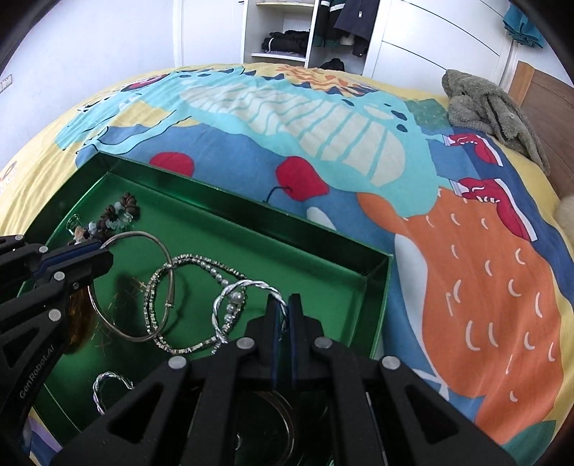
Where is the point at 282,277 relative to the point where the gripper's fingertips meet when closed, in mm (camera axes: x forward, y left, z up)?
(14, 2, 13)

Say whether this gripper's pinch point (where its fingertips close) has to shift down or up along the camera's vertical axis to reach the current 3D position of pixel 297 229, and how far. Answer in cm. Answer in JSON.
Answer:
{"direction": "up", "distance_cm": 4.4}

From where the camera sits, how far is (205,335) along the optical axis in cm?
11.6

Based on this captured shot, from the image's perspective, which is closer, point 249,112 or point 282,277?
point 282,277

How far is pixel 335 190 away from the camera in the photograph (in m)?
0.178

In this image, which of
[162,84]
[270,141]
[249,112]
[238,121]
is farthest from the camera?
[162,84]

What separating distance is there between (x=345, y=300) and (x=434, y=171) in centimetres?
23.6

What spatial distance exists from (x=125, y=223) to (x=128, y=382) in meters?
0.126

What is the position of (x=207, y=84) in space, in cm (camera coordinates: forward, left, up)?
(38.1, 17.2, 35.2)

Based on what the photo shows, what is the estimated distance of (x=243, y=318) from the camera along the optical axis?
0.412ft

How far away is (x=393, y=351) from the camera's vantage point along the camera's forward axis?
0.105 m

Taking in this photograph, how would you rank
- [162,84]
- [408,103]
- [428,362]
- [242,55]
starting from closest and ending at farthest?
[428,362] < [162,84] < [408,103] < [242,55]

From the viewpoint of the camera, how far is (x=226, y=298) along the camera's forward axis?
130 mm

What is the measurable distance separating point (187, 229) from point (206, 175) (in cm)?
6.0

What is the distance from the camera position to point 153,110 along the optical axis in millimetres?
295

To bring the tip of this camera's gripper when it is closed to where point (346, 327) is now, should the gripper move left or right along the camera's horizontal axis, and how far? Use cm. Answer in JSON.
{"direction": "right", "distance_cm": 3.8}

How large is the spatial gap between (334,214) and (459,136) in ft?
1.225

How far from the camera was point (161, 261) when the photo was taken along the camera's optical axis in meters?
0.140

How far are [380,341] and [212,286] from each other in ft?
0.365

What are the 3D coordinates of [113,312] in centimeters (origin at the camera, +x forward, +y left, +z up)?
(11.3, 11.8, -5.0)

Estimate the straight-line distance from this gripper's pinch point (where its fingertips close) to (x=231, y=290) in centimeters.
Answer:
3.4

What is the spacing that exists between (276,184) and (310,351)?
14.1cm

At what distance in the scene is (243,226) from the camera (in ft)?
0.523

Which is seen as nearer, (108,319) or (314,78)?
(108,319)

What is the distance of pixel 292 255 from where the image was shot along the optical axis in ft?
0.498

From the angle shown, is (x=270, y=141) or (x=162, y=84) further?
(x=162, y=84)

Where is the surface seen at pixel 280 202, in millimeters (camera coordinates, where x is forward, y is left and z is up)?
(172, 3, 30)
